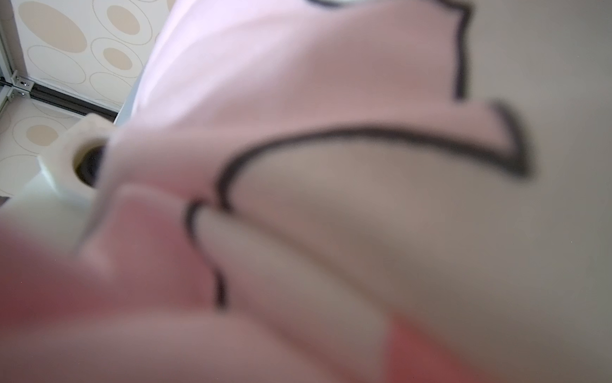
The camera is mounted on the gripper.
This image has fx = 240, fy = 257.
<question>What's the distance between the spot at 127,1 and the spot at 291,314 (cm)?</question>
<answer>61.6cm or so.</answer>
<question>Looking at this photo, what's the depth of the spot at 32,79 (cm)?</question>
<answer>55.2cm, roughly.</answer>
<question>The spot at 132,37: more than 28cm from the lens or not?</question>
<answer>Yep</answer>
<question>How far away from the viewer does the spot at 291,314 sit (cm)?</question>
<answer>Somewhere near 6.3cm.</answer>
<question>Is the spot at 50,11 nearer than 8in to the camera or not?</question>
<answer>Nope</answer>
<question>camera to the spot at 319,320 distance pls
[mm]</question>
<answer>The camera is 64mm from the spot at 319,320.</answer>
